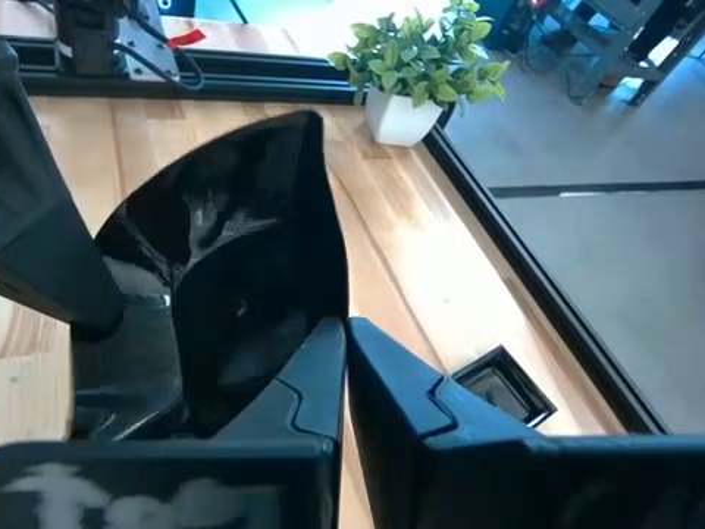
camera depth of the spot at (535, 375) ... 411 mm
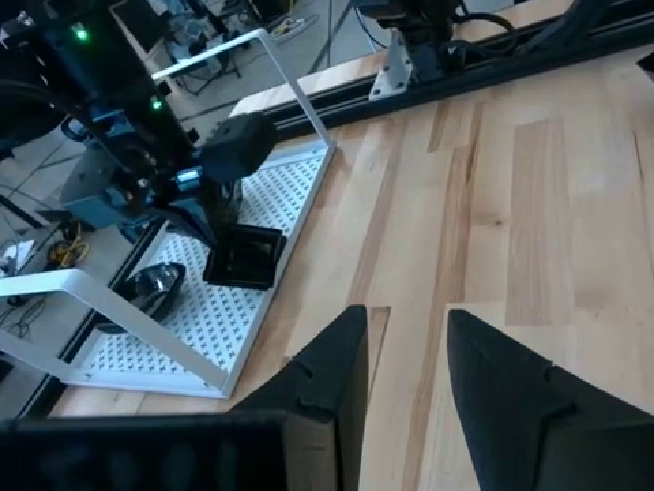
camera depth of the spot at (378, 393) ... 297 mm
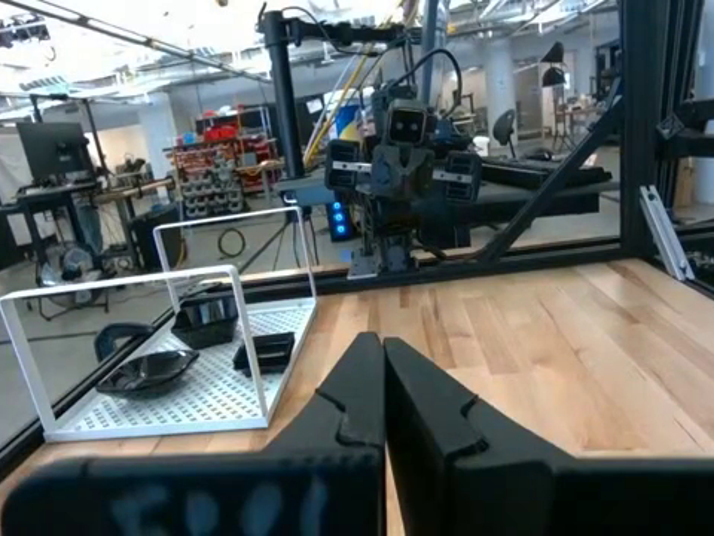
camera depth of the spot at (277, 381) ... 424 mm
